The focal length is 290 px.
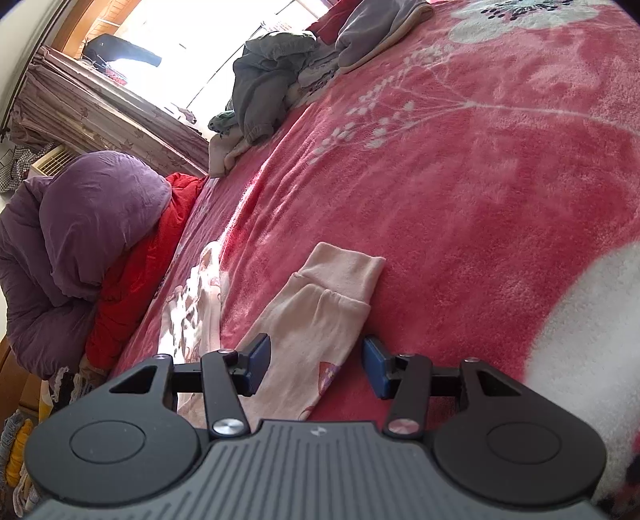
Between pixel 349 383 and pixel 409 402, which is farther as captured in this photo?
pixel 349 383

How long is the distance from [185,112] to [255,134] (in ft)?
9.290

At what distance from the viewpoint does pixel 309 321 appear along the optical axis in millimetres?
186

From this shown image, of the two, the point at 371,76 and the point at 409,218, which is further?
the point at 371,76

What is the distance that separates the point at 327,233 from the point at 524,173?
0.479 feet

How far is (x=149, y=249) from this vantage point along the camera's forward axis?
2.336ft

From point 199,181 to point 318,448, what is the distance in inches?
41.88

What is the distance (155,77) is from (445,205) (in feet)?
11.153

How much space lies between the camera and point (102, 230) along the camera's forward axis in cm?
61.2

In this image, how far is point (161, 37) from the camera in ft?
7.519

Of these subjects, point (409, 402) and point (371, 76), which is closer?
point (409, 402)

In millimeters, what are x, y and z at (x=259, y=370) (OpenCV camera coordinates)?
(-22, 39, 110)

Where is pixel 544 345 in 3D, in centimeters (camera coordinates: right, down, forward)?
(8.2, 2.7, 8.1)

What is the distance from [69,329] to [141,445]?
985 millimetres

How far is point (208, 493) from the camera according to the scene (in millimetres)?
37

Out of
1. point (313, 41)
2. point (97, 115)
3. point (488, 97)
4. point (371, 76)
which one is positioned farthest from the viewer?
point (97, 115)

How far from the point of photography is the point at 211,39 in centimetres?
246.0

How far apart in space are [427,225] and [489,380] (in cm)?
10.3

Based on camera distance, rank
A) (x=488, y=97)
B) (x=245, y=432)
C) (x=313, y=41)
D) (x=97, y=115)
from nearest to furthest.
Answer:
(x=245, y=432)
(x=488, y=97)
(x=313, y=41)
(x=97, y=115)

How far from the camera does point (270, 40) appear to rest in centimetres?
53.3

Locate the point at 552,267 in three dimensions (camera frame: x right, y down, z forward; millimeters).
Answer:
(94, -1, 91)

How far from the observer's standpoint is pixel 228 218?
1.435 ft

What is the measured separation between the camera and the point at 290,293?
21.3 cm
